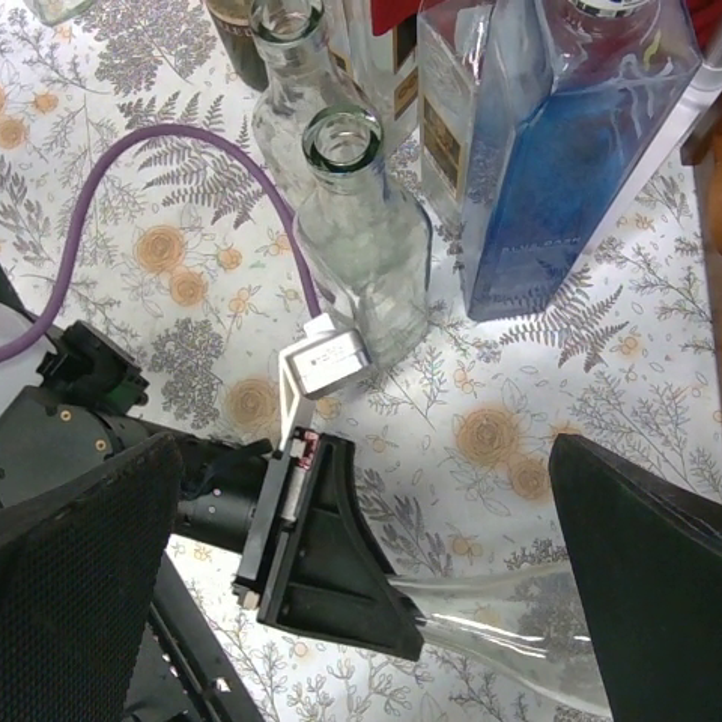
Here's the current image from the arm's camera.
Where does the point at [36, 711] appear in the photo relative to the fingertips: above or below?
Below.
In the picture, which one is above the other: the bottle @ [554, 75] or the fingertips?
The bottle @ [554, 75].
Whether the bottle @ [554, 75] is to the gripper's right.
Yes
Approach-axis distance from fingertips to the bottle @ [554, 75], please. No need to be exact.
About 13 cm.
